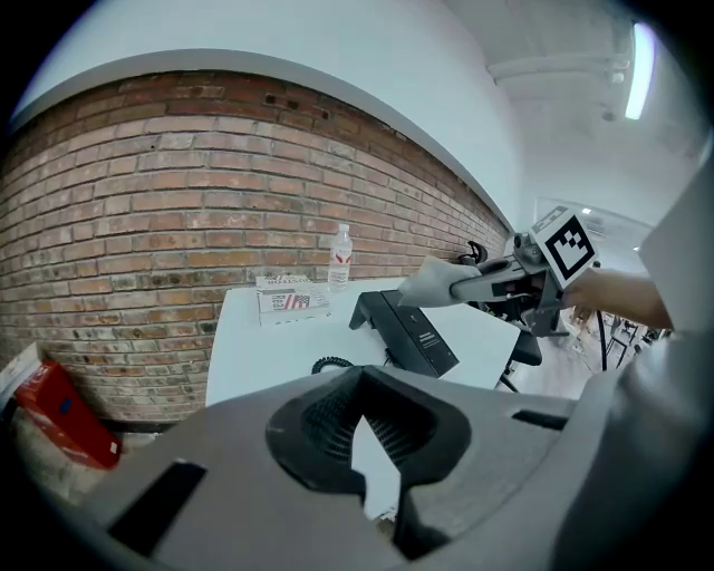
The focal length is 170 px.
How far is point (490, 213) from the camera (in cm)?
143.3
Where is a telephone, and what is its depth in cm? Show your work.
Pixel: (403, 330)
Opposite edges: (359, 296), (447, 370)
Apparent size = sqrt((447 - 359)**2 + (370 - 296)**2) = 115 px
Physical size ~ 19.9 cm
Distance from the camera = focal length * physical size / apparent size = 170 * 19.9 / 115 = 29.4 cm
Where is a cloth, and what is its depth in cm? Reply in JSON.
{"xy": [432, 280], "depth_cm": 24.3}
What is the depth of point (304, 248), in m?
0.575
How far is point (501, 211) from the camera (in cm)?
127.3
